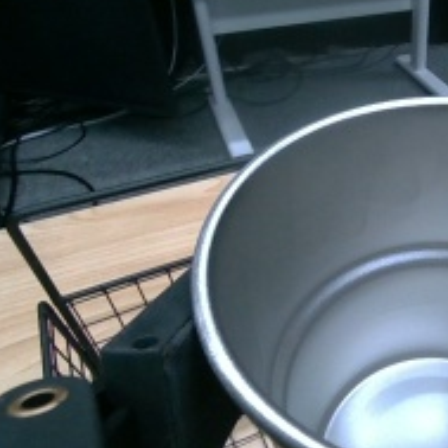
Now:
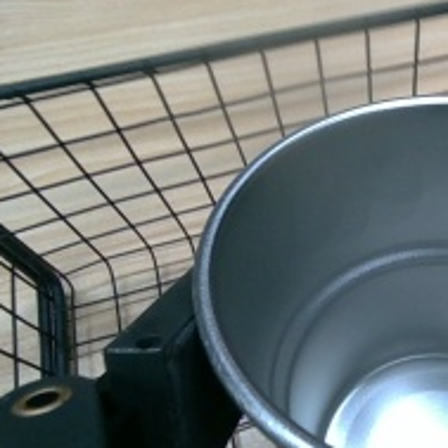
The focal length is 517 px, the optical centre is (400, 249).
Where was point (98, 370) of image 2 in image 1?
hidden
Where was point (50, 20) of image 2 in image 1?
[92, 234]
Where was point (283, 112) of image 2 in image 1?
hidden
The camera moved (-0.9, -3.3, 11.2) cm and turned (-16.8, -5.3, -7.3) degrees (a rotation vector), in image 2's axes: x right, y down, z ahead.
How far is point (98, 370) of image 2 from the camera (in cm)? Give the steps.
Match in image 1: hidden, so can't triangulate
Estimated depth: about 15.4 cm
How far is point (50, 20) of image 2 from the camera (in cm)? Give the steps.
Match in image 1: (92, 234)
Lens distortion: small
Corrected for the turn = (92, 234) rotated by (16.8, 5.3, 7.3) degrees = (151, 44)
Parallax in x = 151 - 50 = 101 px
Pixels from centre = 151 - 400 = -249 px
Depth = (focal length * move right - pixels from centre * move ahead) / parallax = (517 * (-0.9) - (-249) * 11.2) / 101 = (-465.3 - (-2788.8)) / 101 = 2323.5 / 101 = 23.0 cm
